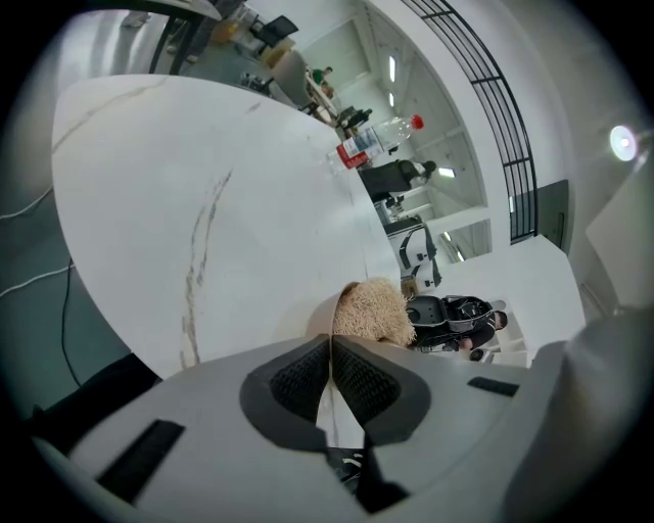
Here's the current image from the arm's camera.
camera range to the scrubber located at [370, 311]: 13.3 centimetres
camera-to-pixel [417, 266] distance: 219.8 centimetres
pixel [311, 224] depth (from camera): 20.8 centimetres
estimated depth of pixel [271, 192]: 15.9 centimetres
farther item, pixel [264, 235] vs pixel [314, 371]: Pixel [264, 235]
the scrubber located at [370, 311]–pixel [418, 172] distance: 188.8 centimetres
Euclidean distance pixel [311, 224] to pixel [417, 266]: 243.4 centimetres
